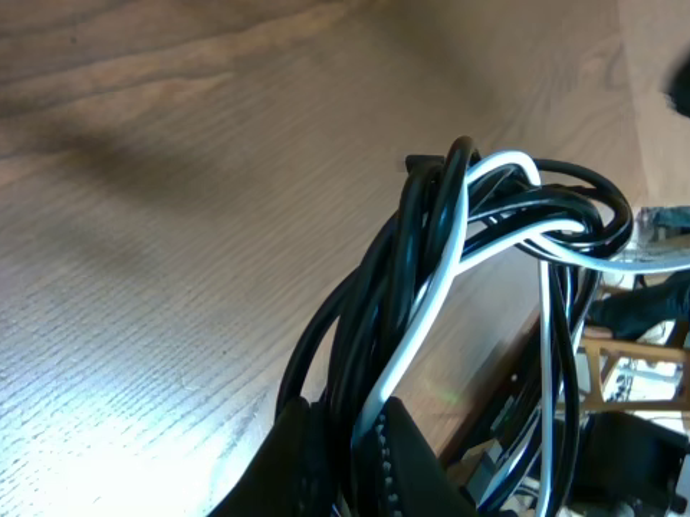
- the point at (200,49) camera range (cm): 26.7
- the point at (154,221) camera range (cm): 25.6
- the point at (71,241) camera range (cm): 22.9
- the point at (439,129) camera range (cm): 41.3
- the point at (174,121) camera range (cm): 26.0
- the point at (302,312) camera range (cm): 32.5
